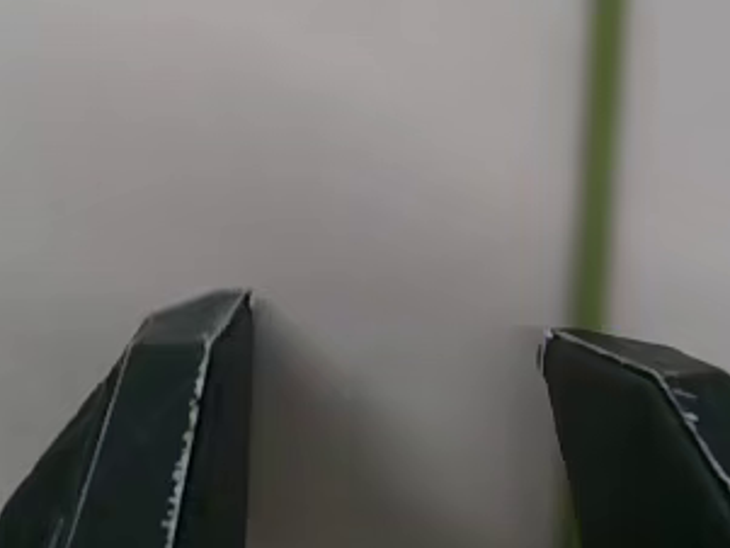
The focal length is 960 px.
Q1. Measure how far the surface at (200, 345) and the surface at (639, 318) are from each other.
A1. 5.5 centimeters

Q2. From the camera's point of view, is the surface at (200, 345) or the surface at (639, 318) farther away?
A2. The surface at (639, 318)

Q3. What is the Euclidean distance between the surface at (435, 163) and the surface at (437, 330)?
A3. 2.0 centimeters

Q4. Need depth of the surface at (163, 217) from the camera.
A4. 10.5 centimeters

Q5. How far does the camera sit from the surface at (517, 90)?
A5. 11.4 centimeters

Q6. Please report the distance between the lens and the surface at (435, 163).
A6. 11.1 centimeters

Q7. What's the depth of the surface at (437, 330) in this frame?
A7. 10.6 centimeters

